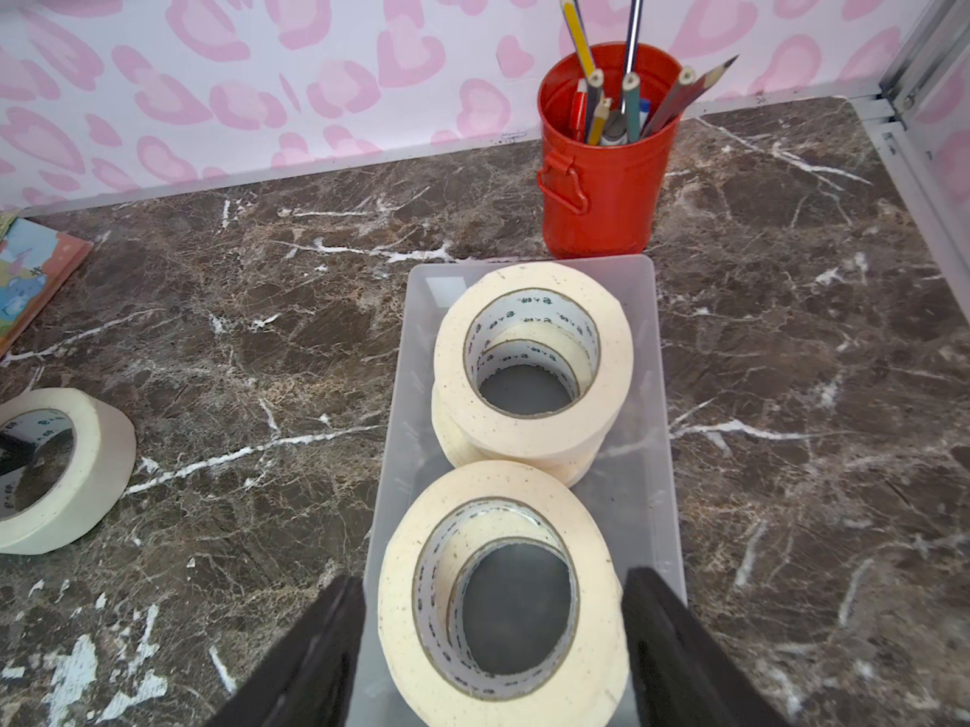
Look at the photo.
* **sideways alignment to the roll near [494, 505]:** right: 5 mm
* **the roll near [494, 505] depth estimate:** 223 mm
